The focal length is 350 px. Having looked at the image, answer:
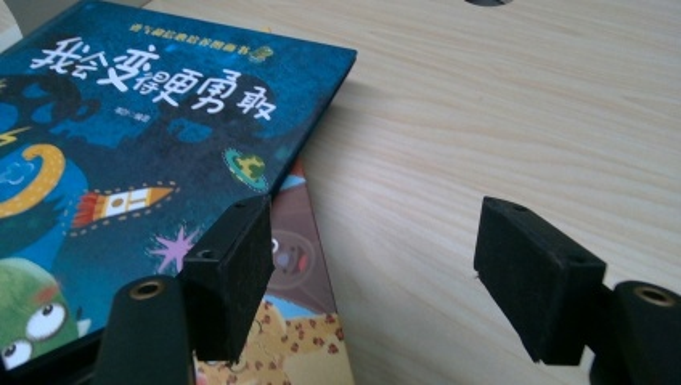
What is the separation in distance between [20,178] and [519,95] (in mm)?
282

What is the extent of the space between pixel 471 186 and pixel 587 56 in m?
0.14

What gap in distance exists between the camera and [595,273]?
0.07 metres

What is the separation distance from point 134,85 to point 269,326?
15.9 cm

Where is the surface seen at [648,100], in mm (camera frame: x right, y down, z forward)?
(191, -57, 215)

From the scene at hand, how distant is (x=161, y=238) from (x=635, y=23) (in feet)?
1.12

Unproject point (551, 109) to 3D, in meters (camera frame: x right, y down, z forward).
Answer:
(0.133, -0.052, 0.217)

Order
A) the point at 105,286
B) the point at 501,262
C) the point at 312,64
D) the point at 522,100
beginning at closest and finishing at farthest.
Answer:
1. the point at 501,262
2. the point at 105,286
3. the point at 312,64
4. the point at 522,100

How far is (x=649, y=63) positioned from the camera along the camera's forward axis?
0.761ft

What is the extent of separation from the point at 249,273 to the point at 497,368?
0.402ft

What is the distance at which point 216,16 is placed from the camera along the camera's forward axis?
304 millimetres

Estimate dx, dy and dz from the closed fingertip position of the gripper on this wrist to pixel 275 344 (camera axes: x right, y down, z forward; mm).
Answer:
(-32, 49, 15)

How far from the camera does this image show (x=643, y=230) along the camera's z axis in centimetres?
17.2

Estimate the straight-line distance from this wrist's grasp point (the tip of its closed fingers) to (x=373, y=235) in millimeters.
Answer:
72

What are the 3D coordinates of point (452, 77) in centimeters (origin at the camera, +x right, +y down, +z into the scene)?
(7.7, -7.9, 24.0)

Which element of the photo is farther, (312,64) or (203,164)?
(312,64)

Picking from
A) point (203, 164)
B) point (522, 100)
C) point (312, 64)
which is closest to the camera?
point (203, 164)

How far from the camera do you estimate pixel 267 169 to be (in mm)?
161

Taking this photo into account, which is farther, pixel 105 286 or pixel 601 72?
pixel 601 72

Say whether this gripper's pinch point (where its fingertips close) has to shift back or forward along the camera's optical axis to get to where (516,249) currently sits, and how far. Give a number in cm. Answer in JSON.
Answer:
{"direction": "back", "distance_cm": 3.1}

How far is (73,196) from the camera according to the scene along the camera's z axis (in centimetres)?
15.8

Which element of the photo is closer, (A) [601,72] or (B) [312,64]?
(B) [312,64]

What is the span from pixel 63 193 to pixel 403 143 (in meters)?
0.18

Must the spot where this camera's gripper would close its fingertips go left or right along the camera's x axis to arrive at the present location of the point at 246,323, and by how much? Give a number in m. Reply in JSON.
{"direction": "left", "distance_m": 0.029}

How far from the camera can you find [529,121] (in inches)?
8.43

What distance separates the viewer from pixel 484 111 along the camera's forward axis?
0.726 feet

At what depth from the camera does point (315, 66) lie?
0.20 m
